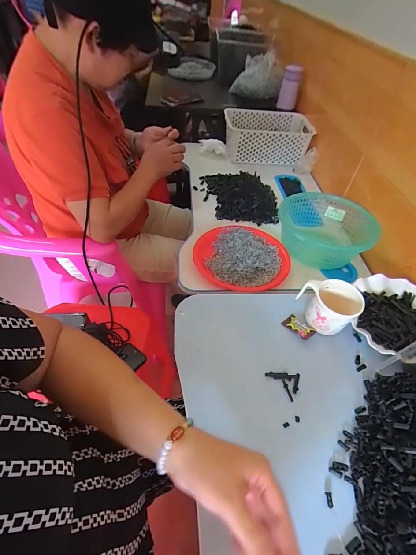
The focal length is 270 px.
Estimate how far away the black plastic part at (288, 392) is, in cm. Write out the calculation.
Opposite edges: (283, 379), (292, 402)
Actual size ~ 3.7 cm
Apparent size = sqrt((292 - 283)**2 + (402 - 379)**2) = 25 px
Depth = focal length * actual size / apparent size = 270 * 3.7 / 25 = 40.0 cm
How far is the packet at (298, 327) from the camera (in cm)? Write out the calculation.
Opposite edges: (286, 318), (311, 336)
Actual size ~ 5.4 cm
Apparent size = sqrt((311 - 286)**2 + (336 - 318)**2) = 31 px
Depth = focal length * actual size / apparent size = 270 * 5.4 / 31 = 47.0 cm
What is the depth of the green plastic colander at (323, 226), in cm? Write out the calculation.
Opposite edges: (280, 230), (381, 230)
Actual size ~ 25.7 cm
Apparent size = 381 - 280 = 101 px
Depth = focal length * actual size / apparent size = 270 * 25.7 / 101 = 68.7 cm
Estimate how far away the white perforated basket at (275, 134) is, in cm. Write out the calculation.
Opposite edges: (226, 131), (316, 135)
Actual size ~ 32.8 cm
Apparent size = sqrt((316 - 226)**2 + (135 - 131)**2) = 90 px
Depth = focal length * actual size / apparent size = 270 * 32.8 / 90 = 98.4 cm
